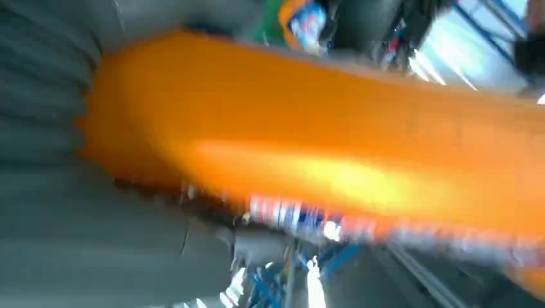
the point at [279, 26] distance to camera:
66.7 centimetres
